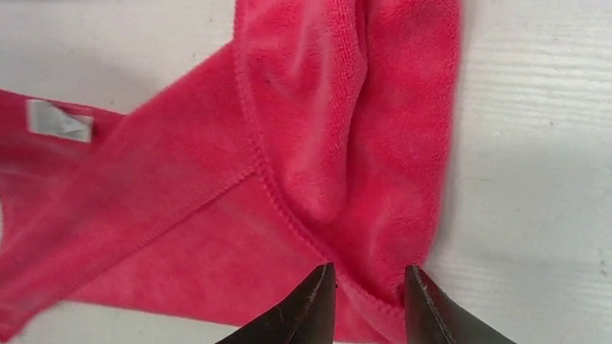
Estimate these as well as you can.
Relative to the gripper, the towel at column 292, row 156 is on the left.
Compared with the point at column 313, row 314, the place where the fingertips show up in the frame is higher.
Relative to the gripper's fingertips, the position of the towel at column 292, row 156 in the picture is higher.
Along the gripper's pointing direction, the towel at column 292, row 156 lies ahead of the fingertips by 91 millimeters.
